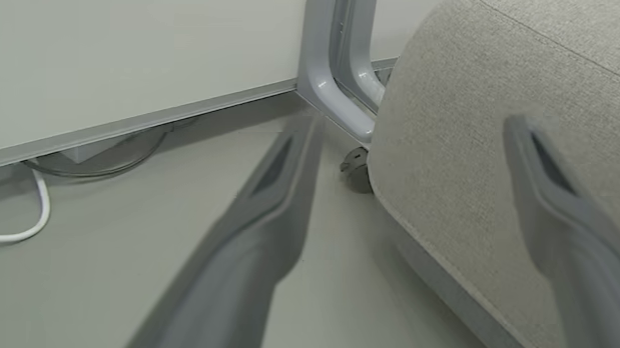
camera depth of the spot at pixel (400,227) - 18.6 in.
measured depth of the spot at pixel (467,49) - 13.8 in.
depth at the spot at pixel (357,218) - 24.6 in.
distance camera to the spot at pixel (170,71) - 23.6 in.
the spot at pixel (380,251) depth estimate - 23.3 in.
camera-to-spot at pixel (12,242) distance - 22.5 in.
the spot at pixel (132,44) depth from viewpoint - 21.7 in.
